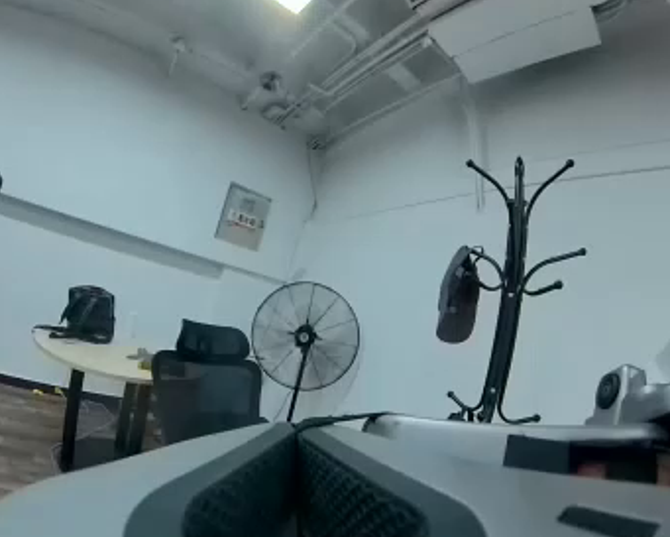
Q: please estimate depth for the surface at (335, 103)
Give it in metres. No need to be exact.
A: ~2.59 metres.
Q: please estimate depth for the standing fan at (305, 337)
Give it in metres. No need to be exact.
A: ~2.20 metres.
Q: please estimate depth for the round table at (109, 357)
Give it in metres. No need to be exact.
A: ~1.13 metres.
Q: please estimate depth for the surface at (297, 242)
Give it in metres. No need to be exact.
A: ~3.16 metres.
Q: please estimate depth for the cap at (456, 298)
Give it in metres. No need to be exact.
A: ~0.95 metres.
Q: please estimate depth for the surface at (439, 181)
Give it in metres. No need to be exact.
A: ~2.10 metres.
